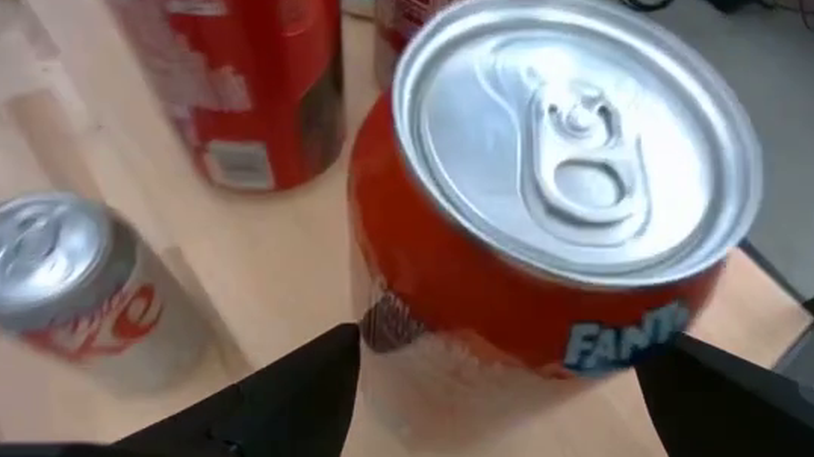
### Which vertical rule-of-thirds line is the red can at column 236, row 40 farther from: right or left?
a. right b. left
a.

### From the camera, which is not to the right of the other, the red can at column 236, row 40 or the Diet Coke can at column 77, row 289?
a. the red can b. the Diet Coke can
b.

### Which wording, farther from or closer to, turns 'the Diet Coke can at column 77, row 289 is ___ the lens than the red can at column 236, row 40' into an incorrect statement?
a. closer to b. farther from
a.

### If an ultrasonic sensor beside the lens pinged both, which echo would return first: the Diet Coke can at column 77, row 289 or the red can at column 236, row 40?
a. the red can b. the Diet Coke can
a.

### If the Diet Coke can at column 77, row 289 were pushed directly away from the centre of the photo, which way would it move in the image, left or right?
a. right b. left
b.

